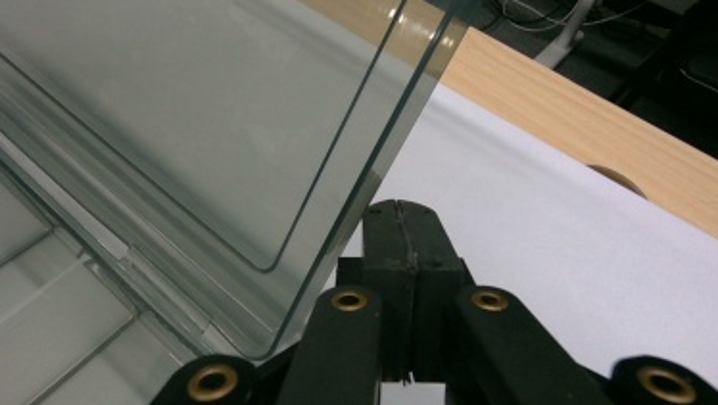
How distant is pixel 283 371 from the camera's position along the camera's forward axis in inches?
2.57

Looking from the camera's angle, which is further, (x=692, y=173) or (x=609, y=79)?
(x=609, y=79)

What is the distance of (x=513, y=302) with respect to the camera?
0.233 feet

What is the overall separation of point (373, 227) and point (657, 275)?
146 millimetres

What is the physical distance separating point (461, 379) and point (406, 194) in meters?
0.115

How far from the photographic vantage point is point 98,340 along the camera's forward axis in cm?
12.6

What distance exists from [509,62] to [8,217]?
281 mm

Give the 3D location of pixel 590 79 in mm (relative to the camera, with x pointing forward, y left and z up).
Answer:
(1362, -756, 402)

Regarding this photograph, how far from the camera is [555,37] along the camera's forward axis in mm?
1461

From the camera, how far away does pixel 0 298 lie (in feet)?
0.440

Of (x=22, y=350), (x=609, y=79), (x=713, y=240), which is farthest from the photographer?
(x=609, y=79)

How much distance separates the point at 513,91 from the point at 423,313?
22.8 centimetres

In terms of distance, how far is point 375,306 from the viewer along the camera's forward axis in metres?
0.070

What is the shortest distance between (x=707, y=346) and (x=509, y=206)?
8.9 centimetres

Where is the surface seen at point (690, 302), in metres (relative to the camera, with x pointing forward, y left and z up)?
(0.166, -0.133, -0.040)

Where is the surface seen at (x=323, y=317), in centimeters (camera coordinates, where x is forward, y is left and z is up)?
(6.7, 0.6, -1.9)

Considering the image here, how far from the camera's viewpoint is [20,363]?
10.5 cm

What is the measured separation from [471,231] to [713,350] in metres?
0.099

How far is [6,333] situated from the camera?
96 millimetres

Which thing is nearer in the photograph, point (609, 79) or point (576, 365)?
point (576, 365)

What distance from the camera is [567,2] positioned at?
1596 mm

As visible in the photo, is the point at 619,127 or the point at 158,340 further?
the point at 619,127

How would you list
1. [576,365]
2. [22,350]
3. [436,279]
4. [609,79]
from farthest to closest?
[609,79], [22,350], [436,279], [576,365]
